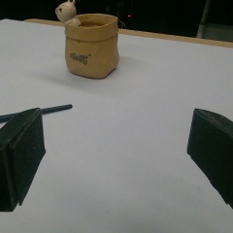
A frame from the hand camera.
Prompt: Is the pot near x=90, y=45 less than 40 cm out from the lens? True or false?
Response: True.

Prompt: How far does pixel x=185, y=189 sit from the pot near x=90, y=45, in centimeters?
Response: 21.3 cm.

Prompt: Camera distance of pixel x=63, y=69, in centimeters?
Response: 35.4 cm.

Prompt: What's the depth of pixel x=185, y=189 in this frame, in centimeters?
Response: 17.7 cm.

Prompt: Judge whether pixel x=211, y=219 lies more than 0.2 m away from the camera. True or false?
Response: False.

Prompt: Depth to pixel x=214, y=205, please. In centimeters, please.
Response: 16.6 cm.

